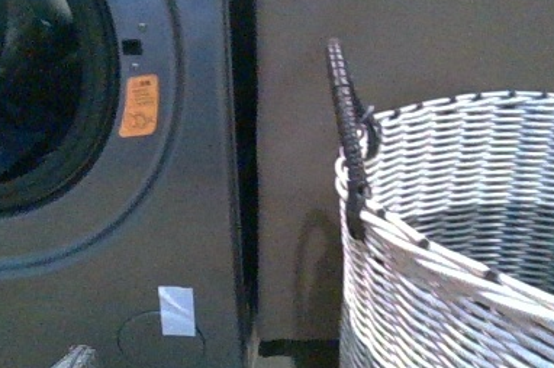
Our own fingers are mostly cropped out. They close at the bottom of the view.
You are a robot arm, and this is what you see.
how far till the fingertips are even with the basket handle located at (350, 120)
31.3 cm

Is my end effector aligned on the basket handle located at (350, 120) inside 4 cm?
No

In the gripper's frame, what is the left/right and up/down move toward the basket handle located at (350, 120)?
4.4 cm right / 6.8 cm down

